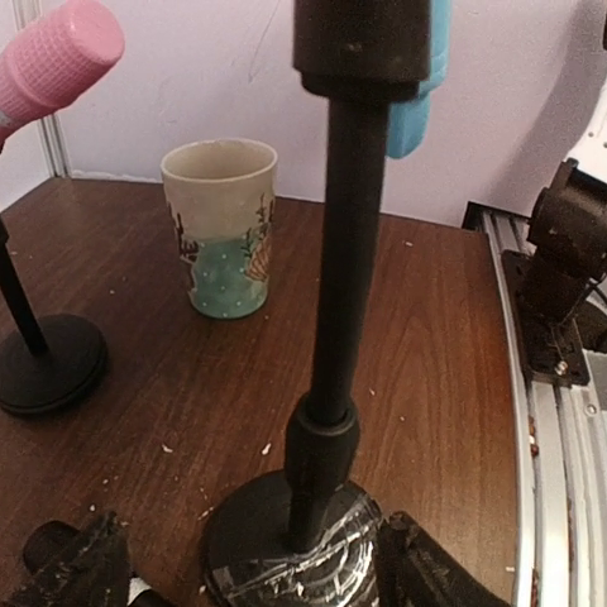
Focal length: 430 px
- How far left/right must the TCP travel to sit in line with the pink microphone?
- Left: 2.9 inches
- How far left/right must the TCP travel to sit in line with the small stand at (48, 366)?
- Left: 6.5 inches
- How far ahead, along the approach direction, is the pink microphone from the gripper fingers?
- 4.1 inches
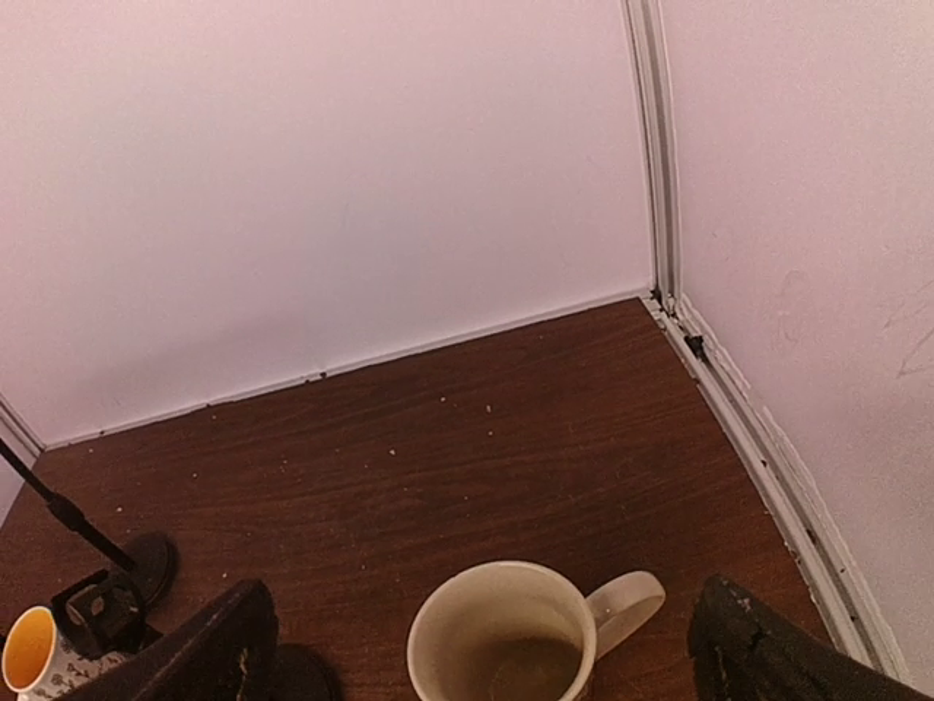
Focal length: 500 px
- How far left/right must the TCP travel to sit in line with the beige cup at (507, 631)?
- Right: 0.7 inches
- How far ahead, along the approach direction, is the beige cup at (507, 631) from the gripper fingers?
- 4.8 inches
